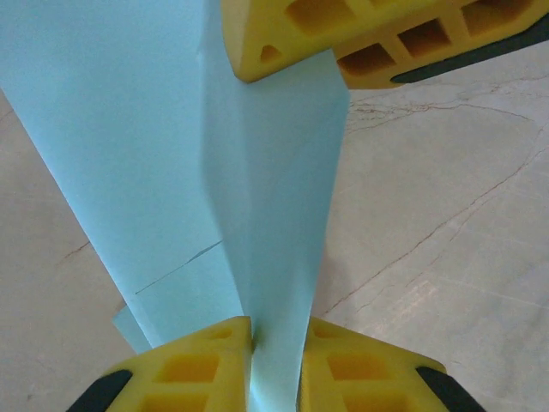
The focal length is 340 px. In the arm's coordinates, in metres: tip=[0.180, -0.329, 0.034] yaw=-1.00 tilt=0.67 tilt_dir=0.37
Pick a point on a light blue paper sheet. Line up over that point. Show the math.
Light blue paper sheet: at (193, 173)
Spot straight below the gripper: (272, 334)
Gap right in the image ≈ -0.024 m
Gap up in the image ≈ 0.048 m
Image right, in the arm's axes = (cos(yaw), sin(yaw)) = (cos(-1.00), sin(-1.00)) = (0.540, -0.841)
Image up, in the arm's axes = (-sin(yaw), cos(yaw)) = (0.841, 0.540)
Move = gap right × image right + gap up × image up = -0.024 × (0.540, -0.841) + 0.048 × (0.841, 0.540) = (0.027, 0.046) m
Target = tip + move = (0.180, -0.329) + (0.027, 0.046) = (0.207, -0.283) m
Distance to move = √(0.027² + 0.046²) = 0.053 m
Lined up already (within 0.02 m)? 0.053 ≥ 0.02, so no
